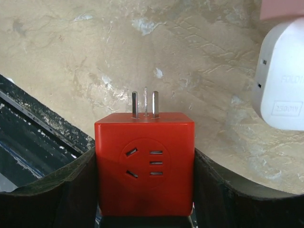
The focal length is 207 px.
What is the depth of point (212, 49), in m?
0.185
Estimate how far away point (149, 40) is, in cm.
20.1
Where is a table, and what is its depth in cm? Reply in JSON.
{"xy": [53, 52], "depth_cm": 23.9}
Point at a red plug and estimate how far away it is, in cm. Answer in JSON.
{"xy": [144, 164], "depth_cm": 12.0}
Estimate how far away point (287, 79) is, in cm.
10.3
